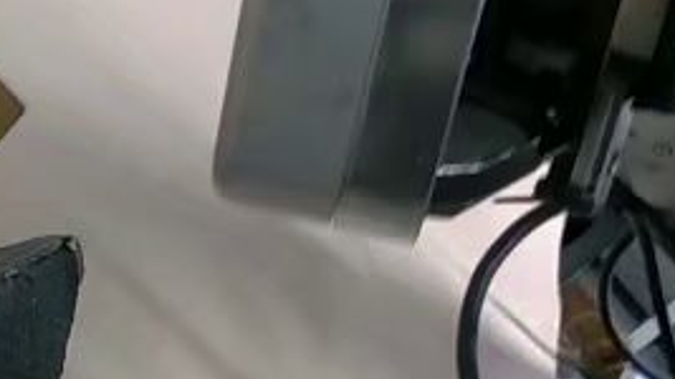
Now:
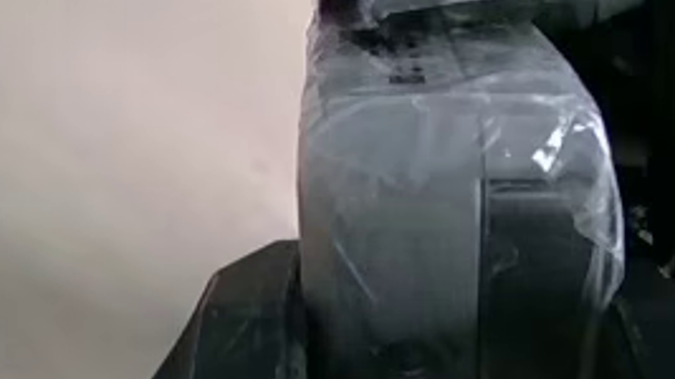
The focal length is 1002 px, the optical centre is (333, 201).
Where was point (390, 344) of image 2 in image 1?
moved
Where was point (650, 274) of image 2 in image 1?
on the gripper
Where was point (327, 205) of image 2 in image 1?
moved
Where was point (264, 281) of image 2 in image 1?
on the gripper
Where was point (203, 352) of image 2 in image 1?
on the gripper
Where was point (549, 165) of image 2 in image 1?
moved
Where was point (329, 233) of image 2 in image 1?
moved
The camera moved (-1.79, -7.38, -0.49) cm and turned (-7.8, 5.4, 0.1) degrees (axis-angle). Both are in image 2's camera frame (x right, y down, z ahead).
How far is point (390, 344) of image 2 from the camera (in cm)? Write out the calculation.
Same point in image 1: it moved, so can't triangulate
Depth ≈ 7.8 cm
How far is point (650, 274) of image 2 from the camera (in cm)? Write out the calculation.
Same point in image 1: it moves with the camera, so can't triangulate
Depth ≈ 8.2 cm
